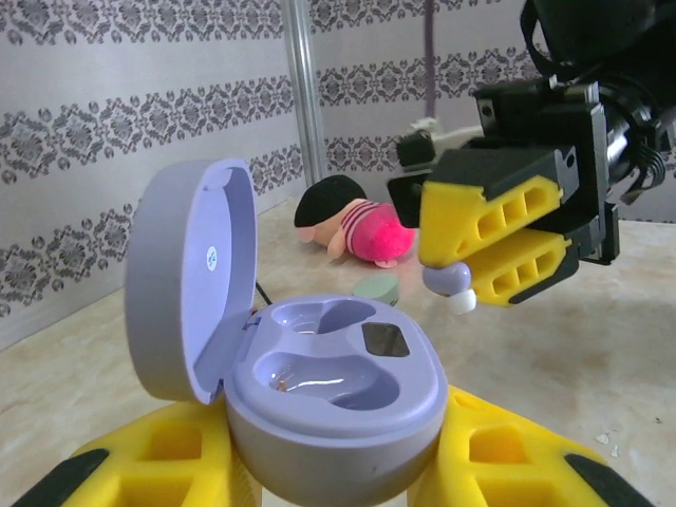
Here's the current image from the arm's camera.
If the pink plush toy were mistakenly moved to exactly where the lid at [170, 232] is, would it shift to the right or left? left
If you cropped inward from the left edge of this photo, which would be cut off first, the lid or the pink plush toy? the lid
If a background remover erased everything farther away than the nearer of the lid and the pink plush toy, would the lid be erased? no
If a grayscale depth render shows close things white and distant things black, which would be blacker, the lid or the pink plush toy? the pink plush toy
